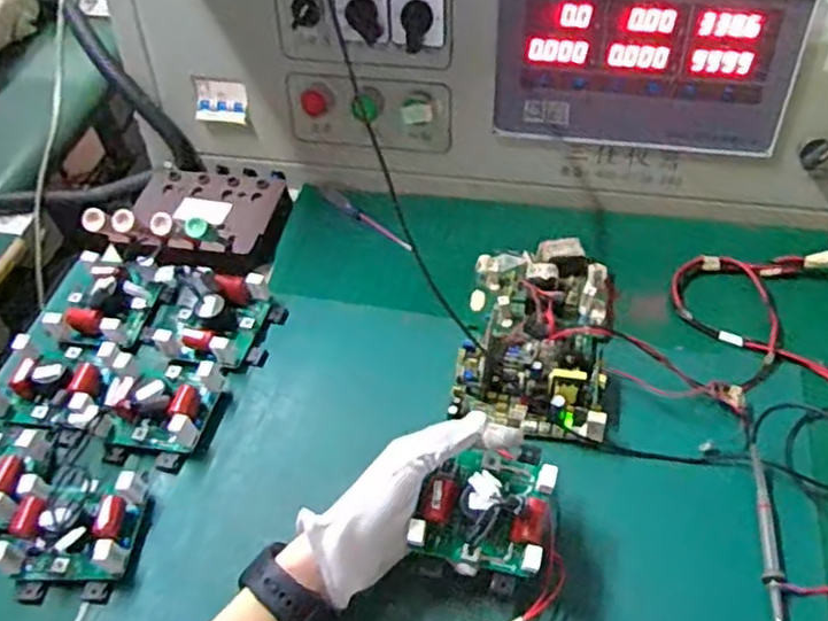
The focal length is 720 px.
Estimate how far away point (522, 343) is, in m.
0.58
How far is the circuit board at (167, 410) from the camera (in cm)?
57.0
